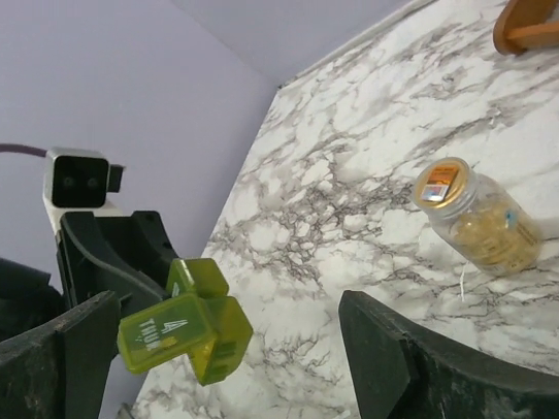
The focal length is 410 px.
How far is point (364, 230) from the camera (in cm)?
44.5
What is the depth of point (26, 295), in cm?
33.0
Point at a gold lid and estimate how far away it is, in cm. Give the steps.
Position in the image: (458, 183)
Opposite edges: (419, 205), (463, 161)
Size in pixels = sqrt((463 - 419)^2 + (205 - 161)^2) = 62 px
Real size: about 3.8 cm
Depth = focal length * real size / size in pixels = 410 * 3.8 / 62 = 25.1 cm
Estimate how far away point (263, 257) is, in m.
0.593
